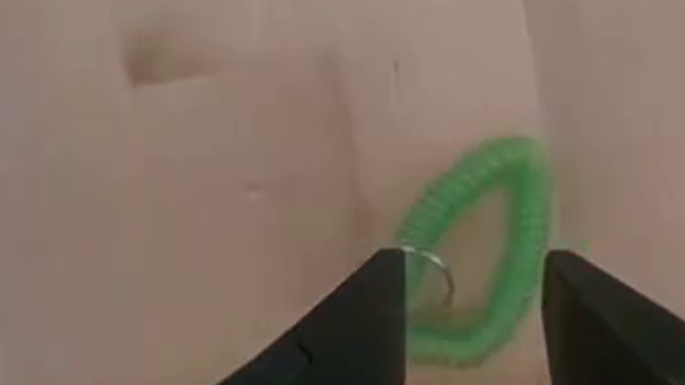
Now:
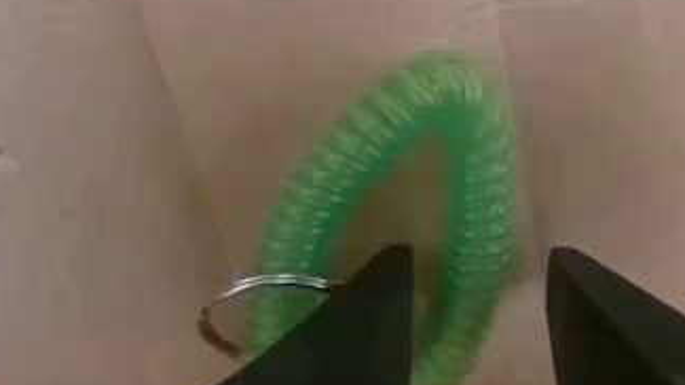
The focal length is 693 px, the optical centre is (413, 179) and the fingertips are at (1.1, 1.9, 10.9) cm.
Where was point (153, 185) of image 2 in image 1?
[338, 210]
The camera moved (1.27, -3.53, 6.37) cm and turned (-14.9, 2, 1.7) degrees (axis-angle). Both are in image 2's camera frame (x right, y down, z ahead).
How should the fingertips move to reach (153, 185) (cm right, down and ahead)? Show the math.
Match in image 1: (338, 210)
Lens distortion: small
Without the rotation = (338, 210) rotated by (14.9, -2, -1.7) degrees = (310, 30)
Disparity in x = 310 − 153 = 157 px
Pixels from centre = 310 − 413 = -103 px
Depth = (focal length × move right − pixels from centre × move ahead) ÷ disparity = (693 × 1.27 − (-103) × 6.37) ÷ 157 = (880.11 − (-656.11)) ÷ 157 = 1536.22 ÷ 157 = 9.8 cm
Right of the camera = (x − centre x) × depth ÷ focal length = (153 − 413) × 9.8 ÷ 693 = -3.7 cm
Down from the camera = (y − centre y) × depth ÷ focal length = (185 − 179) × 9.8 ÷ 693 = 0.1 cm
Offset = (right, down, depth) − fingertips = (-3.7, 0.1, 9.8) − (1.1, 1.9, 10.9) = (-4.8, -1.8, -1.1) cm
Is that point where the fingertips would close? no
